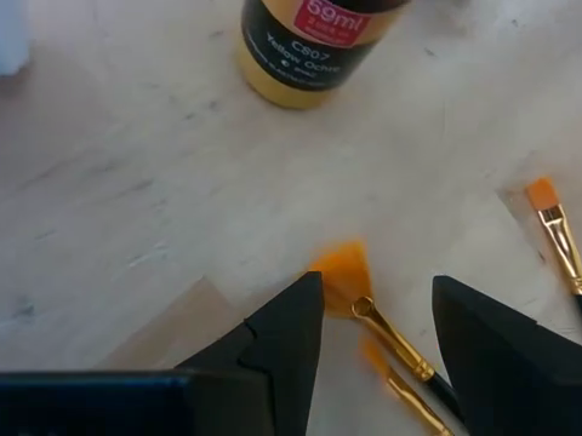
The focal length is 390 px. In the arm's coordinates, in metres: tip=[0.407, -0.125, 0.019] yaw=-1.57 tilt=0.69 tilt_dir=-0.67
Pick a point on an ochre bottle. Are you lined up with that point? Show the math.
Ochre bottle: pixel (309, 38)
Going straight down, the gripper lands at: (367, 290)
Error right in the image ≈ -0.031 m
Error up in the image ≈ 0.053 m
Image right, in the arm's axes = (cos(yaw), sin(yaw)) = (cos(-1.57), sin(-1.57)) = (0.001, -1.000)
Image up, in the arm's axes = (-sin(yaw), cos(yaw)) = (1.000, 0.001)
Move = error right × image right + error up × image up = -0.031 × (0.001, -1.000) + 0.053 × (1.000, 0.001) = (0.053, 0.031) m
Target = tip + move = (0.407, -0.125) + (0.053, 0.031) = (0.460, -0.094) m
Length of the move = √(0.053² + 0.031²) = 0.061 m
Lined up (within 0.02 m)? 0.061 ≥ 0.02, so no
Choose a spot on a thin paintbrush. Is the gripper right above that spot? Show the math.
Thin paintbrush: pixel (541, 193)
Going straight down, the gripper lands at: (367, 290)
Error right in the image ≈ 0.073 m
Error up in the image ≈ 0.036 m
Image right, in the arm's axes = (cos(yaw), sin(yaw)) = (cos(-1.57), sin(-1.57)) = (0.001, -1.000)
Image up, in the arm's axes = (-sin(yaw), cos(yaw)) = (1.000, 0.001)
Move = error right × image right + error up × image up = 0.073 × (0.001, -1.000) + 0.036 × (1.000, 0.001) = (0.036, -0.073) m
Target = tip + move = (0.407, -0.125) + (0.036, -0.073) = (0.443, -0.198) m
Length of the move = √(0.036² + (-0.073)²) = 0.081 m
Lined up (within 0.02 m)? 0.081 ≥ 0.02, so no
